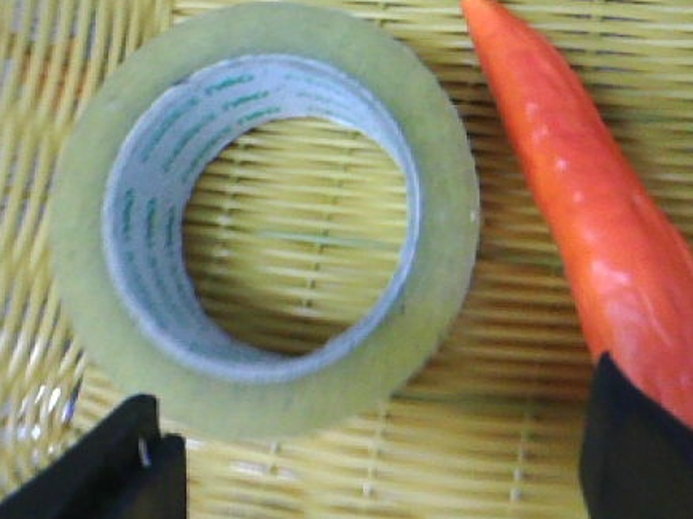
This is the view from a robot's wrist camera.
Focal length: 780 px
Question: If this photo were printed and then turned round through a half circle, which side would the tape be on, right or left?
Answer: Right

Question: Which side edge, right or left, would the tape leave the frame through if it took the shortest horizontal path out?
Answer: Left

